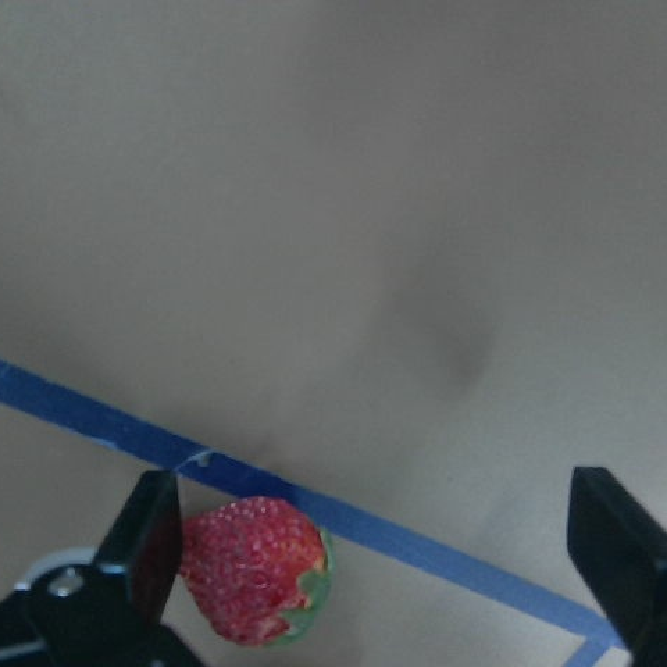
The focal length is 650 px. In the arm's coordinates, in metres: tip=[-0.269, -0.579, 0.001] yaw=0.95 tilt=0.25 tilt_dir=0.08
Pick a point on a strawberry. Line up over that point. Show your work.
Strawberry: pixel (256, 562)
Going straight down, the gripper lands at: (370, 485)
Gap right in the picture ≈ -0.029 m
Gap up in the picture ≈ 0.000 m
Picture right, in the arm's axes = (cos(yaw), sin(yaw)) = (cos(0.95), sin(0.95)) = (0.582, 0.813)
Picture up, in the arm's axes = (-sin(yaw), cos(yaw)) = (-0.813, 0.582)
Move = gap right * picture right + gap up * picture up = -0.029 * (0.582, 0.813) + 0.000 * (-0.813, 0.582) = (-0.017, -0.024) m
Target = tip + move = (-0.269, -0.579) + (-0.017, -0.024) = (-0.286, -0.603) m
Length of the move = sqrt((-0.017)^2 + (-0.024)^2) = 0.029 m
Lined up before the move (within 0.02 m)? 0.029 >= 0.02, so no
